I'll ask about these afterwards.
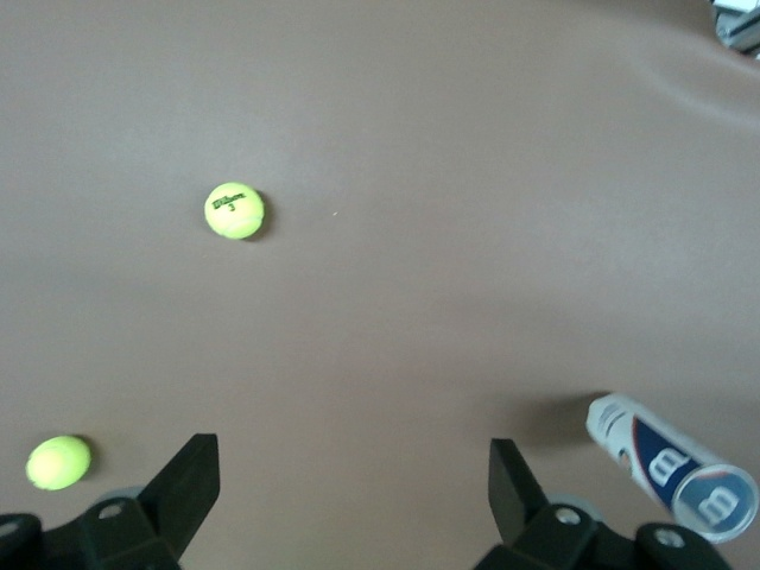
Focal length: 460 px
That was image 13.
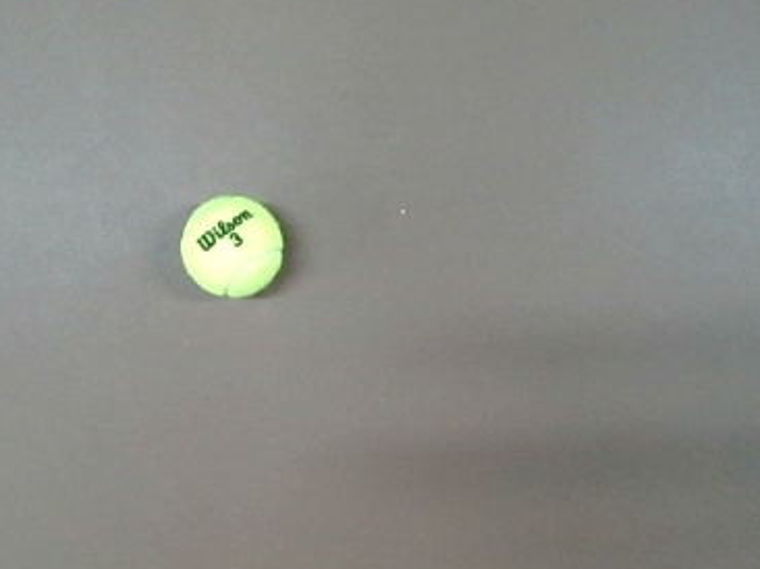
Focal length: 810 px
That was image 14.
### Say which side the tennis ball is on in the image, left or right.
Left.

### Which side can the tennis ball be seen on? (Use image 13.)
Left.

